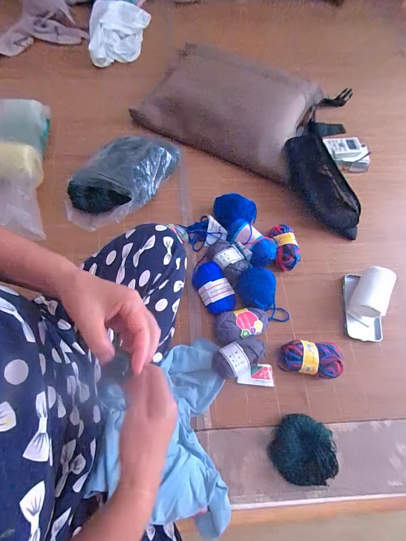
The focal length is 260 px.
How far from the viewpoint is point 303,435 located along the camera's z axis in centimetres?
47.1

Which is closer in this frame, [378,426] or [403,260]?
[378,426]

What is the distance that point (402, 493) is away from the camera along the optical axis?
46.4 cm

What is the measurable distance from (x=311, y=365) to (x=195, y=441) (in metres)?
0.26

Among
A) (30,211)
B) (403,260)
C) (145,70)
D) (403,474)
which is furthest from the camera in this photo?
(145,70)

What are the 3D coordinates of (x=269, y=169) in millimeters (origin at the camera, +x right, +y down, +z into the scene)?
(180, -275, 778)

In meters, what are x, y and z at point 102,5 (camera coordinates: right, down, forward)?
(-0.375, -0.955, 1.010)

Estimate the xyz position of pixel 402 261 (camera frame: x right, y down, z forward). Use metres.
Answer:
(0.475, -0.015, 0.678)

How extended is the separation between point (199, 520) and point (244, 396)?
21.1cm

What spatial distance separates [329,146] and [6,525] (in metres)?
0.98

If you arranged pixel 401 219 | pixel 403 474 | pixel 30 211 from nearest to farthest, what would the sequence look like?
pixel 403 474, pixel 30 211, pixel 401 219

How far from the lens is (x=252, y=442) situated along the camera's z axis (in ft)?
1.54

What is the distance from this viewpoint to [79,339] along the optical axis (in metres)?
0.38

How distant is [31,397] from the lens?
0.778 feet

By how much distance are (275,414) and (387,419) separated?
22.2 centimetres

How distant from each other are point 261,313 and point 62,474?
41.8 centimetres

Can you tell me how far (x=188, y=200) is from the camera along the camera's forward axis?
705 mm

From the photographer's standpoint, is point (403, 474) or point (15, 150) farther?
point (15, 150)

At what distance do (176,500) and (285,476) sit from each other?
0.662 ft

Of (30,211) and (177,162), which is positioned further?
(177,162)

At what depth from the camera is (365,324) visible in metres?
0.60

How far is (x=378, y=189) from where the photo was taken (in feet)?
2.60

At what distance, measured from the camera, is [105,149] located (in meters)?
0.66
